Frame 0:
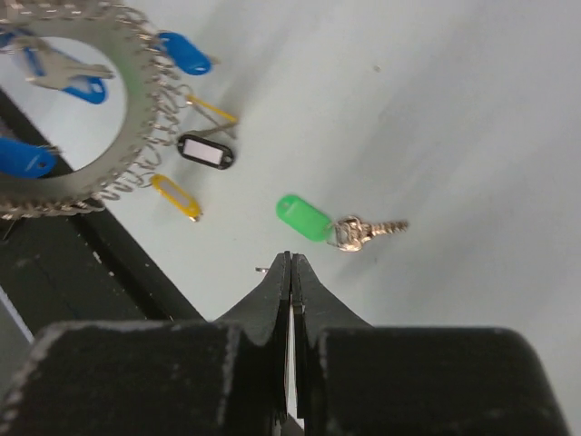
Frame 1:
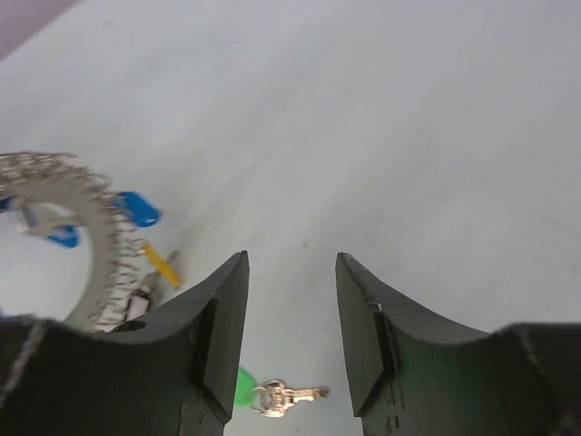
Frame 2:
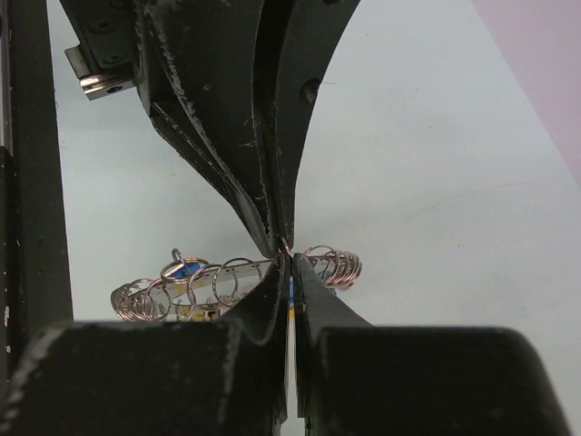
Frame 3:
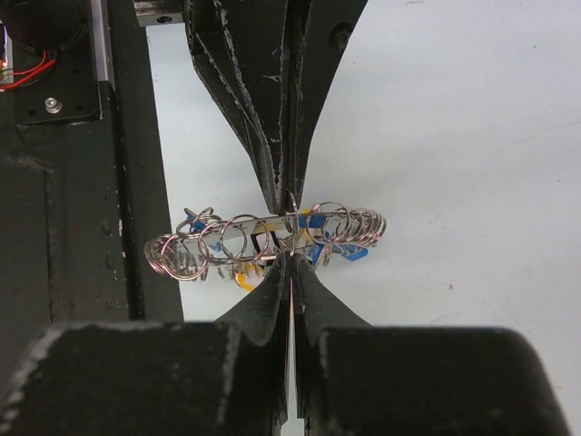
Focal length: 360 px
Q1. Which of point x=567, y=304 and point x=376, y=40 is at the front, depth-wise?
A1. Should be point x=567, y=304.

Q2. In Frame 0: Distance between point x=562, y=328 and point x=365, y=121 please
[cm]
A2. Somewhere around 19.1 cm.

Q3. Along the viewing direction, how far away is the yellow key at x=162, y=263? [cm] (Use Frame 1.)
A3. It's roughly 31.6 cm from the lens.

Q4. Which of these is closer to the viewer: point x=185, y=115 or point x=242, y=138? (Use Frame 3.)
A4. Point x=242, y=138 is closest.

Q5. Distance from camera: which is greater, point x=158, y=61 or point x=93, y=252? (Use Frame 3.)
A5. Point x=158, y=61 is deeper.

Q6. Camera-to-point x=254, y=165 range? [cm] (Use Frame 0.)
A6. Looks like 29.9 cm.

